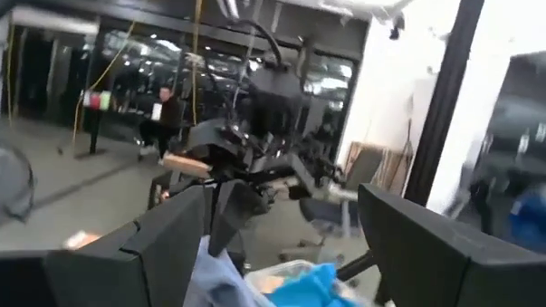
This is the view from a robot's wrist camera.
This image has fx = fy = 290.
Query: Along the line the hand is pointing, how far ahead of the fingertips does the grey cloth at (218, 290) lie? Use centimetres. A rough figure will do.
Result: 14
Query: Give me the side offset to the grey cloth at (218, 290), measured from the fingertips. Use centimetres. A rough figure will do. Positive means left.
Result: 5
Query: As viewed from the wrist camera, by how much is the grey cloth at (218, 290) above or below the gripper's line? Use centimetres. A rough figure will do. Positive means down.
Result: 18
